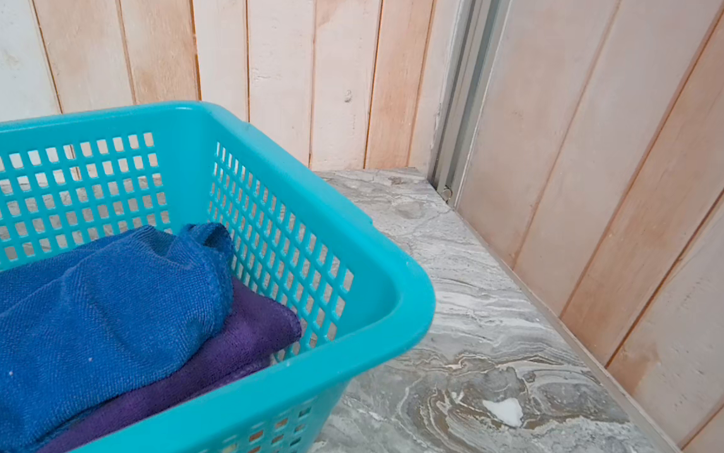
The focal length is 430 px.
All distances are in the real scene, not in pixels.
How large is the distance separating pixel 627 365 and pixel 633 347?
0.01 m

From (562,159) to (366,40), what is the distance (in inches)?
8.57

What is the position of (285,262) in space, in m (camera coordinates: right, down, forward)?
(-0.042, 0.019, 0.222)

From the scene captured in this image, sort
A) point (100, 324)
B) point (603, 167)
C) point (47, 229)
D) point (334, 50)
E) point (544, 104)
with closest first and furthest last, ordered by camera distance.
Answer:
point (100, 324) < point (47, 229) < point (603, 167) < point (544, 104) < point (334, 50)

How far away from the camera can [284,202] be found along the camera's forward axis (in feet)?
0.72

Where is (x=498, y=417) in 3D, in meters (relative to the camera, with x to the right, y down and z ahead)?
(0.075, 0.102, 0.244)

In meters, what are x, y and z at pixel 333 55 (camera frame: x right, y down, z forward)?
(-0.035, -0.162, 0.461)

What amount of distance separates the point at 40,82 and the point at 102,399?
0.36m

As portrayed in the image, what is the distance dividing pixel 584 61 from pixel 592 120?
0.04 metres

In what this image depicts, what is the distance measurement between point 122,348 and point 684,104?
1.174ft

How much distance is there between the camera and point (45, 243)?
0.26m

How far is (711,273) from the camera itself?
293mm

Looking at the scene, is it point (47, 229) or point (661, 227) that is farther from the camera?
point (661, 227)

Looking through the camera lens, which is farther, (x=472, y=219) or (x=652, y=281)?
(x=472, y=219)

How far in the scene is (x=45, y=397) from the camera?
0.16 metres

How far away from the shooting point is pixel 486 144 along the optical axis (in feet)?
1.61

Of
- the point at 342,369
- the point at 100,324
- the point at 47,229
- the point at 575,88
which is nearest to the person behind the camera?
the point at 342,369

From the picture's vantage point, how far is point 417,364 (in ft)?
0.88

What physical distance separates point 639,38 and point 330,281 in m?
0.28

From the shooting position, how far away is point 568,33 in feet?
1.29

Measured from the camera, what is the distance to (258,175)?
9.38 inches

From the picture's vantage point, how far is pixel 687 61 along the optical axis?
0.31 m

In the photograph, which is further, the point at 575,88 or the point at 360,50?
the point at 360,50
